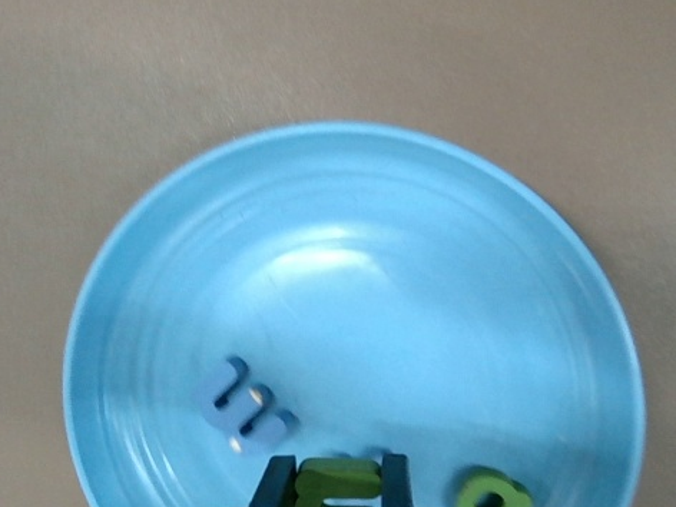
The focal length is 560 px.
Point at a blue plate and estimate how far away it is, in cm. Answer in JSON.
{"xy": [416, 305], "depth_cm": 19.7}
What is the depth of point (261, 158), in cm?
18.0
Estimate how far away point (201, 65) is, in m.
0.199
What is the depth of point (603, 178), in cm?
19.0
